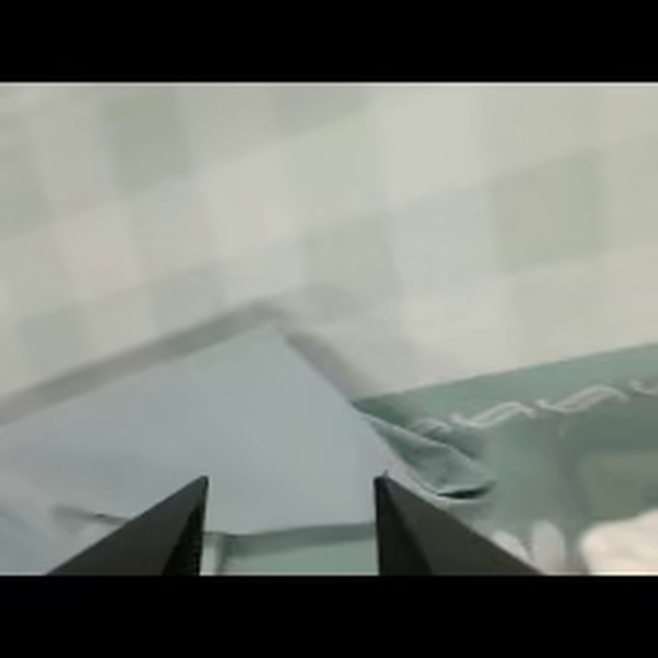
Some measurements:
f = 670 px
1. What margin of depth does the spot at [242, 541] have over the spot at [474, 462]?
about 5.2cm
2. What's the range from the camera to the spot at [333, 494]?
about 35.0cm
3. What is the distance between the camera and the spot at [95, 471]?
about 39.5cm
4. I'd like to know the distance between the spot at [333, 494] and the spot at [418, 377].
about 7.8cm
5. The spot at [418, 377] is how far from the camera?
about 32.0cm
